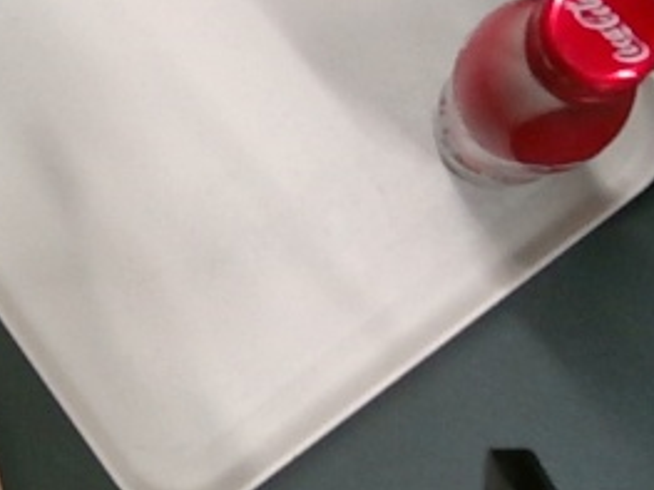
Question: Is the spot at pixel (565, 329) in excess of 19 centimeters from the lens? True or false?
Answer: True

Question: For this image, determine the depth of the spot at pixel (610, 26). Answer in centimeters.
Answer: Estimated at 21.2 centimeters.

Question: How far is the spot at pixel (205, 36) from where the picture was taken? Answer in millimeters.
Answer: The spot at pixel (205, 36) sits about 397 millimeters away.

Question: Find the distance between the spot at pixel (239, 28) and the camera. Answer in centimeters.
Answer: Somewhere near 39.7 centimeters.

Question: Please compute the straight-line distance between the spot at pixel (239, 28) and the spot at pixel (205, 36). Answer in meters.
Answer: Around 0.015 meters.

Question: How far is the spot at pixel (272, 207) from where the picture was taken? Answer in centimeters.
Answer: Its depth is about 39.8 centimeters.

